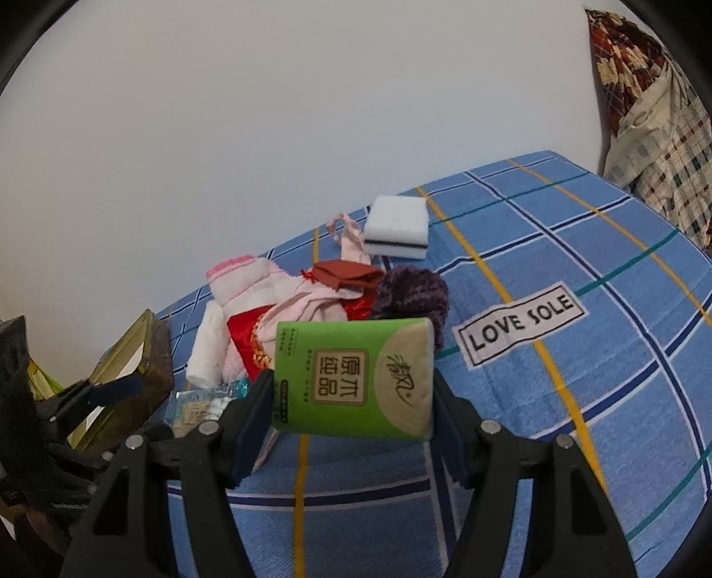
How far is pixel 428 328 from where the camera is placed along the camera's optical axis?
98 mm

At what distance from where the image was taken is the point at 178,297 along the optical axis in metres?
0.452

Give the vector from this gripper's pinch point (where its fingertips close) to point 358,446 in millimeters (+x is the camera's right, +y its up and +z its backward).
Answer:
(4, -44, -9)

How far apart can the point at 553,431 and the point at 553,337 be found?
0.060 metres

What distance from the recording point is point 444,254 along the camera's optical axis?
0.747ft

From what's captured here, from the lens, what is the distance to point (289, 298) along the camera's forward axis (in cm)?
17.8

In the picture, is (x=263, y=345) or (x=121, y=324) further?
(x=121, y=324)

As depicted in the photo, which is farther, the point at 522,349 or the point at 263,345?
the point at 263,345

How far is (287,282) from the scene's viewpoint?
0.235m

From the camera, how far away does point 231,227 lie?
378 millimetres

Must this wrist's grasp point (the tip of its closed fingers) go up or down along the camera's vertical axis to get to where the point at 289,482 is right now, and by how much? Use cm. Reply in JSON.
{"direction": "down", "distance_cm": 7.0}

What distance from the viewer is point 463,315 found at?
17.5cm

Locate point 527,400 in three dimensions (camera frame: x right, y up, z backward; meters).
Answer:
(0.093, -0.051, -0.114)

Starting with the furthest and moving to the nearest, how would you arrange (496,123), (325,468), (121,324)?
(121,324)
(496,123)
(325,468)

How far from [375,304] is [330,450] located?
9.6 centimetres

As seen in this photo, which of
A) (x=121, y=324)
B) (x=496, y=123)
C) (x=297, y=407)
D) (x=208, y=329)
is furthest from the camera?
(x=121, y=324)

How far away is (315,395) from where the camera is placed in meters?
0.098

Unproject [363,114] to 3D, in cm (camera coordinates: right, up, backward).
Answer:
(1.8, 24.3, -28.9)

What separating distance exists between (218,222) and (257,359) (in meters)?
0.287

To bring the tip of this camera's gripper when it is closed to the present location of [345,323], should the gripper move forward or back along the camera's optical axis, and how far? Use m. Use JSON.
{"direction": "back", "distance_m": 0.022}

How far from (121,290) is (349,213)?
1.625ft

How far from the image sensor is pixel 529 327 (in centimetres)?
14.3

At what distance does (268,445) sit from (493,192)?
33.6 cm

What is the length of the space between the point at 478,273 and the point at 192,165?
384 millimetres

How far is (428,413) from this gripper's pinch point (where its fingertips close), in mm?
49

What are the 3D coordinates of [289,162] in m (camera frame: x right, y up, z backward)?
(-0.081, 0.189, -0.325)

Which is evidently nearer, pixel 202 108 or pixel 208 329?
pixel 208 329
